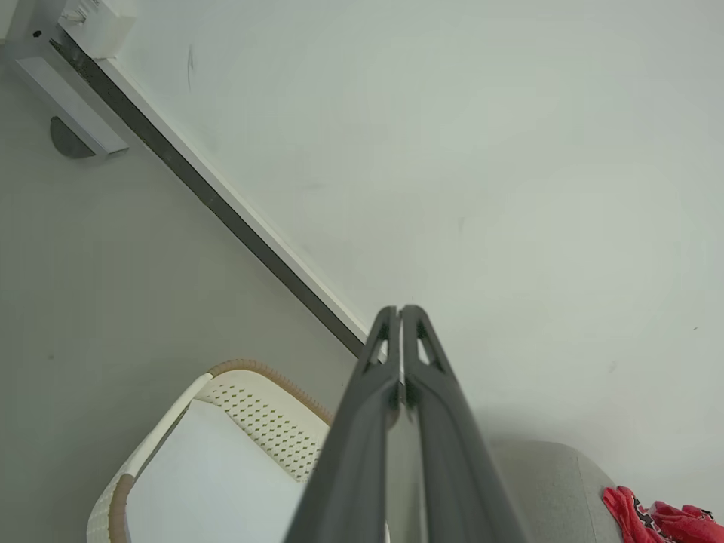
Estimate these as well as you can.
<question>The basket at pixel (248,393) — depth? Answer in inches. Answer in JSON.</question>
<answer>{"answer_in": 18.5}</answer>
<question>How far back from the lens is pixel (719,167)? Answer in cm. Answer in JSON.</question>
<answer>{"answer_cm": 47.4}</answer>
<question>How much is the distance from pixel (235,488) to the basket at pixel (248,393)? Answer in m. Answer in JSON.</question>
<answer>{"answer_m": 0.109}</answer>
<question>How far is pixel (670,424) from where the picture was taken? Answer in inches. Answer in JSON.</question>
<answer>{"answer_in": 27.4}</answer>
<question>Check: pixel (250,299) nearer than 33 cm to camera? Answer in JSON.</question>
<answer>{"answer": false}</answer>
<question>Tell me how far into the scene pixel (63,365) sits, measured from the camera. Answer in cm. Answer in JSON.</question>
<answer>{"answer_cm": 43.9}</answer>
